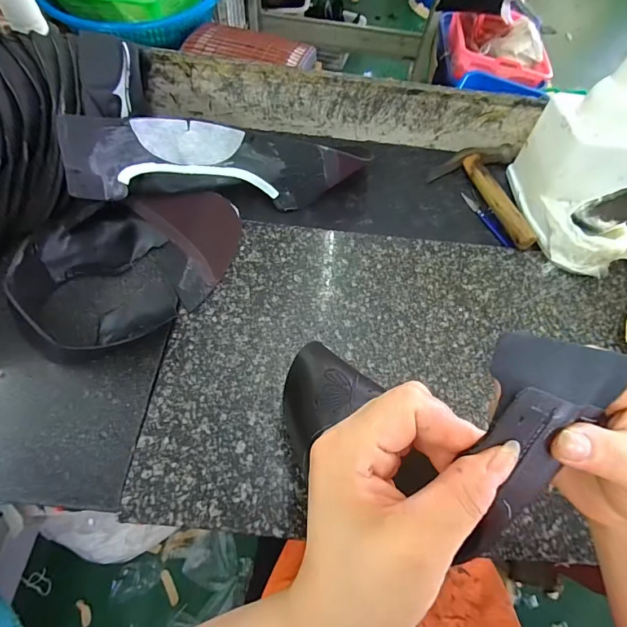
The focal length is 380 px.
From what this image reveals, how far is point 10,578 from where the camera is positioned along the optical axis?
0.755 metres

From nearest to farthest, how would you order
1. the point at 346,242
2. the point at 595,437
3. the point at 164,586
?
the point at 595,437 → the point at 346,242 → the point at 164,586

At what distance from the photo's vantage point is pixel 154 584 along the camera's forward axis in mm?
918

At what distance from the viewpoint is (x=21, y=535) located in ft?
2.531

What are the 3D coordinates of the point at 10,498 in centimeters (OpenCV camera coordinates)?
(-26.9, 16.4, 33.9)

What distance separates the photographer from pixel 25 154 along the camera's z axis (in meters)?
0.398

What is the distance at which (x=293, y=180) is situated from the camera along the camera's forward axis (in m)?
0.492

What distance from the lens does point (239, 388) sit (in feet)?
1.284

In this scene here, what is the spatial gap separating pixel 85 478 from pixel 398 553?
1.056ft

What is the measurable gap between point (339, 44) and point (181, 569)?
2019 mm

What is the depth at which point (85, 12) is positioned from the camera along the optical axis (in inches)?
39.32

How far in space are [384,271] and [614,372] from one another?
0.308 m

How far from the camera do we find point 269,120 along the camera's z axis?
58.3 cm

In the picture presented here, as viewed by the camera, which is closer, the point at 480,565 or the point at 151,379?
the point at 151,379

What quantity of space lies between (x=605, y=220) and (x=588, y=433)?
415 mm

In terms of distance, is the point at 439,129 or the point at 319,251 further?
the point at 439,129

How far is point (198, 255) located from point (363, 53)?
171.2cm

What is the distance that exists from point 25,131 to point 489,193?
55.8 cm

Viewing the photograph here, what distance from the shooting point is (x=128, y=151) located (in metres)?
0.445

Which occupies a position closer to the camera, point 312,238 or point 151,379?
point 151,379

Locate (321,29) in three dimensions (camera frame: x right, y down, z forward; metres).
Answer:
(0.033, -1.217, 1.635)

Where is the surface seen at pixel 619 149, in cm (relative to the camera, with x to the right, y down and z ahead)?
(35.4, -19.0, 44.2)

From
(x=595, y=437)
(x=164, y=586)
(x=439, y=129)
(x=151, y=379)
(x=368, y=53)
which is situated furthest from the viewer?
(x=368, y=53)
